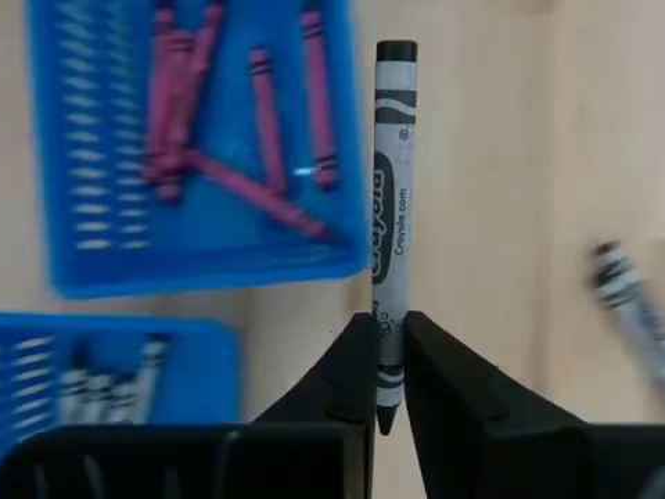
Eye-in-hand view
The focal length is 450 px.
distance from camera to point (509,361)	0.201 meters
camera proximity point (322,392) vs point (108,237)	point (322,392)
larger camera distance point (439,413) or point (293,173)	point (293,173)
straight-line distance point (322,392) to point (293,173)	0.152 meters
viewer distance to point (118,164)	0.200 meters
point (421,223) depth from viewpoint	0.205 meters
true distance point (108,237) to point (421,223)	0.136 meters
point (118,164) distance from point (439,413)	0.179 meters
